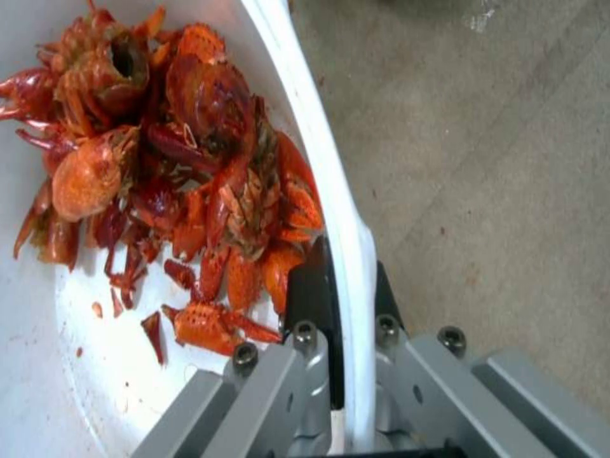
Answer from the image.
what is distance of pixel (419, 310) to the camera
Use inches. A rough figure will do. Somewhere near 28 in.
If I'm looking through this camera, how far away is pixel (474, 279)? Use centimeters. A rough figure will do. Its depth is about 67 cm.
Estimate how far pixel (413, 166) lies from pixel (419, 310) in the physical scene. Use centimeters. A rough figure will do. About 25 cm apart.
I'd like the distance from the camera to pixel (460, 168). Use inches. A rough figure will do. The camera is 25 in from pixel (460, 168).
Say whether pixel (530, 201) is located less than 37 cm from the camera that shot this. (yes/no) No
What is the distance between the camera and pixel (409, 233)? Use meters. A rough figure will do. Pixel (409, 233) sits about 0.69 m away.
